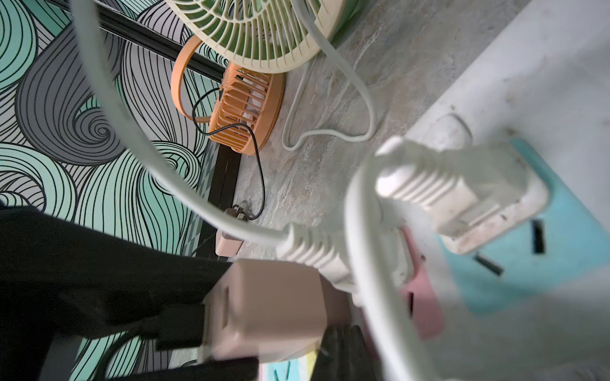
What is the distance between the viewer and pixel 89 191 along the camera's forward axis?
583mm

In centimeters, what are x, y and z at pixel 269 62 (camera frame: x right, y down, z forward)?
(-3.2, -11.6, 26.1)

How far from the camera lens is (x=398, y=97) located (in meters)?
0.154

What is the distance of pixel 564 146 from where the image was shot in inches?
2.61

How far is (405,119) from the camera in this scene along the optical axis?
0.143 metres

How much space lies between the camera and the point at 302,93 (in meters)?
0.305

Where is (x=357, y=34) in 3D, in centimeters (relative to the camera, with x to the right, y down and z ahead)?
(4.7, -12.7, 22.4)

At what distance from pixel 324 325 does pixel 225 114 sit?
0.312 m

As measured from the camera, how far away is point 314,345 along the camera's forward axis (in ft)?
0.423

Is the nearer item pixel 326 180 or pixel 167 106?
pixel 326 180

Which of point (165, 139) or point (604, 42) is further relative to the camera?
point (165, 139)

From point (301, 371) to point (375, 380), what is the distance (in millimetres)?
95

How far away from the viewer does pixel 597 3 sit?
7.2 centimetres

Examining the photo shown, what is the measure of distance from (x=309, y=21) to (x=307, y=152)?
0.333ft

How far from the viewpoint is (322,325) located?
0.118 meters

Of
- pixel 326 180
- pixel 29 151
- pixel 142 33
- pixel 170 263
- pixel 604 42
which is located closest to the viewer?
pixel 604 42

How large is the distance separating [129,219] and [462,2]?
67.9 cm

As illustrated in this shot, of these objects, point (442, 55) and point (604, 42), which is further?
point (442, 55)

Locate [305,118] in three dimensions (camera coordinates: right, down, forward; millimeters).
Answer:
(3, -71, 280)

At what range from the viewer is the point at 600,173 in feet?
0.192

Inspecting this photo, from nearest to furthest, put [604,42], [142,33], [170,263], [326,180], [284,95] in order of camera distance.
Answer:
1. [604,42]
2. [170,263]
3. [326,180]
4. [284,95]
5. [142,33]

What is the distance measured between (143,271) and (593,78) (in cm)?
16.8
